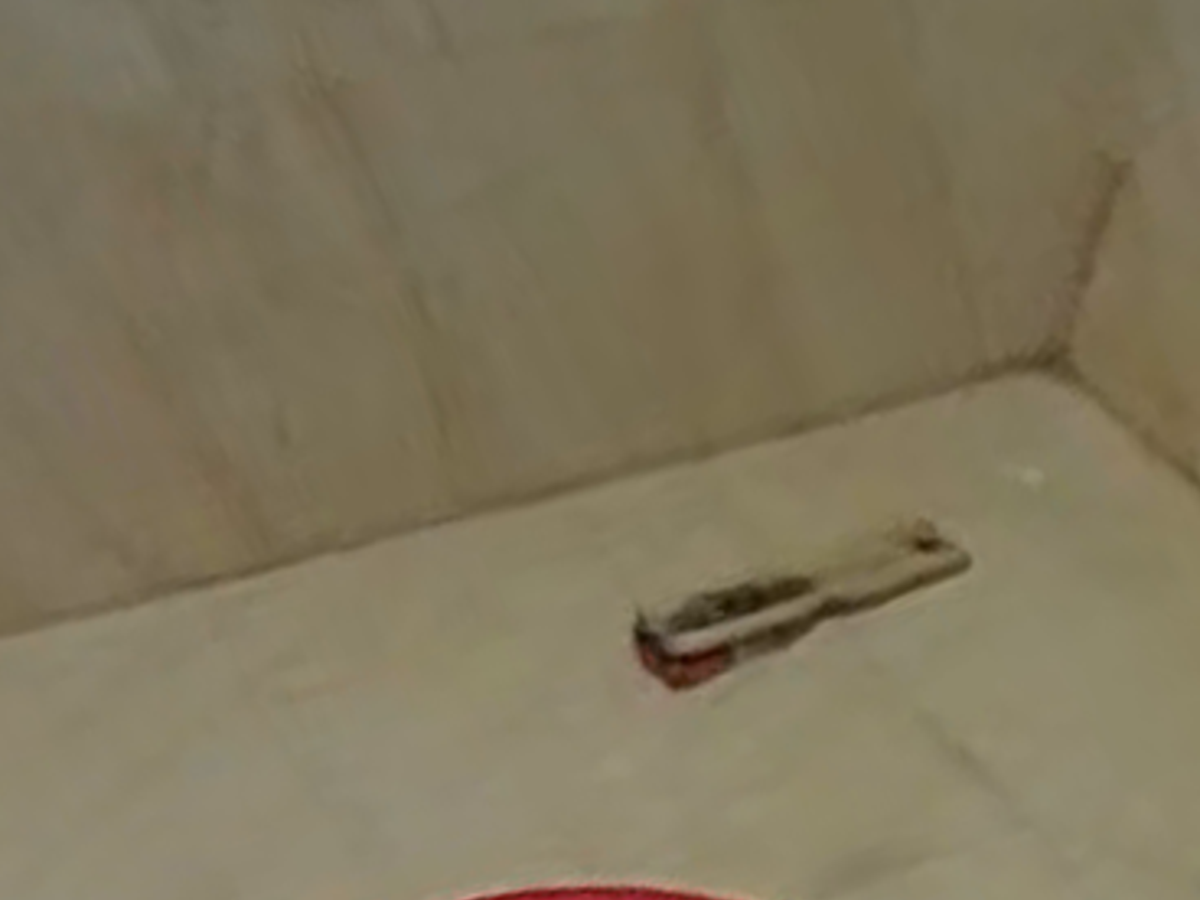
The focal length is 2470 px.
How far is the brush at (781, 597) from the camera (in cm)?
125.8
